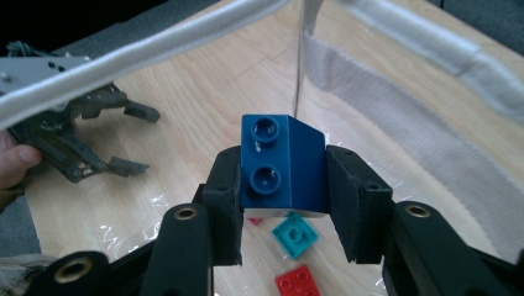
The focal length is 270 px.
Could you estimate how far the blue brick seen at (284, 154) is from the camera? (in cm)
Roughly 9.1 centimetres from the viewpoint.
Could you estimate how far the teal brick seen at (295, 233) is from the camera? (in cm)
Roughly 25.0 centimetres from the viewpoint.
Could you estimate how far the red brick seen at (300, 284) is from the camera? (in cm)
Roughly 23.1 centimetres from the viewpoint.
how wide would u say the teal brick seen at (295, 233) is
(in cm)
Looks like 3.3 centimetres.
